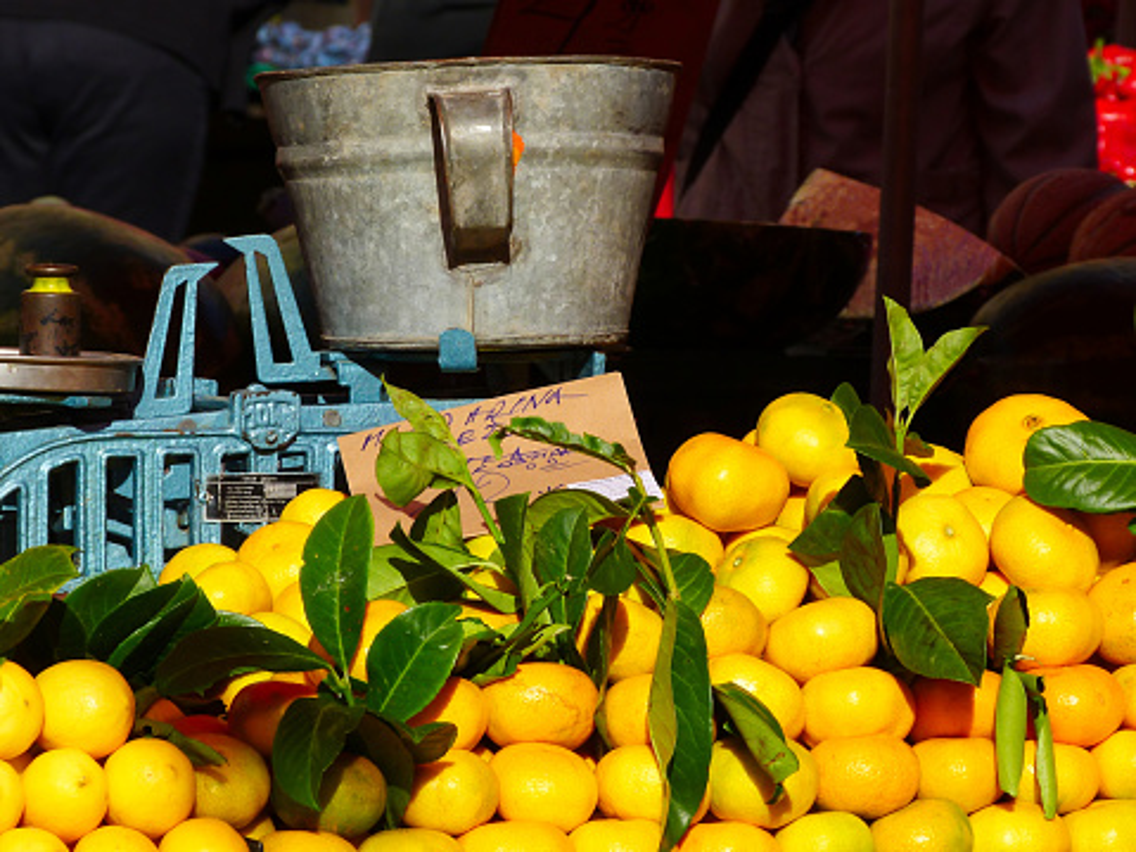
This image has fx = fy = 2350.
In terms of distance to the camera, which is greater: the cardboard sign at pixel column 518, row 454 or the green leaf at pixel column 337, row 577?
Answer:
the cardboard sign
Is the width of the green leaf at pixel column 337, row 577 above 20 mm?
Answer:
yep
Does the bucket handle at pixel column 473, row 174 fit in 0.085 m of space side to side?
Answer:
yep
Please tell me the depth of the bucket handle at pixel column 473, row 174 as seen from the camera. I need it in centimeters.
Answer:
around 148.1 cm
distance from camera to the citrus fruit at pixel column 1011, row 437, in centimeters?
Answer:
around 149.1 cm
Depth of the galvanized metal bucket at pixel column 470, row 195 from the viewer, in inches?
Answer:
around 58.6 in
